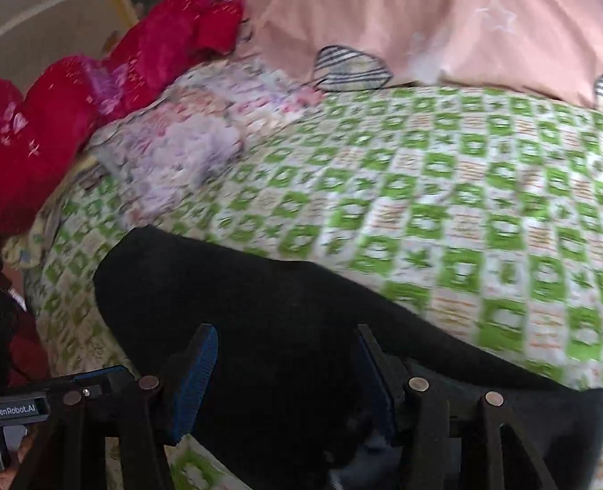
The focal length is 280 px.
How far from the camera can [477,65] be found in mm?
295

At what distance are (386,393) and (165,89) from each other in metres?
0.615

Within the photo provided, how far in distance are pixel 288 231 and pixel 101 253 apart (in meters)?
0.352

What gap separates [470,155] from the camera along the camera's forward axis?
0.918 ft

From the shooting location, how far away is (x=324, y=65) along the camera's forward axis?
46.0cm

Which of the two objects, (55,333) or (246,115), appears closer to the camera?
(55,333)

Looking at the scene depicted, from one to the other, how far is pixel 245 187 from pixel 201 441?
0.328m

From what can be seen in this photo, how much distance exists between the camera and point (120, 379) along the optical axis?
147mm

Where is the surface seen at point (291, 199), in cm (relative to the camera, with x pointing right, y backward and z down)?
(-1.2, -33.7, -5.6)

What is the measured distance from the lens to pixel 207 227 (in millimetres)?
351

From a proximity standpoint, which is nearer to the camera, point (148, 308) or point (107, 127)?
point (148, 308)

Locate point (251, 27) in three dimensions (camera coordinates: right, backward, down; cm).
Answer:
(-9.2, -43.7, -45.6)

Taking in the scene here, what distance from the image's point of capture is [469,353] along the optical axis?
136mm

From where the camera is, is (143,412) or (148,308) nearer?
(143,412)

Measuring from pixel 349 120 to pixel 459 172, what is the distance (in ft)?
0.707

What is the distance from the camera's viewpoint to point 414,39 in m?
0.335

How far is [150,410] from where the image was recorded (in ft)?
0.196

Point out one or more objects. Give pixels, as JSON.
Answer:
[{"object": "smooth pink quilt", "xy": [443, 21]}]
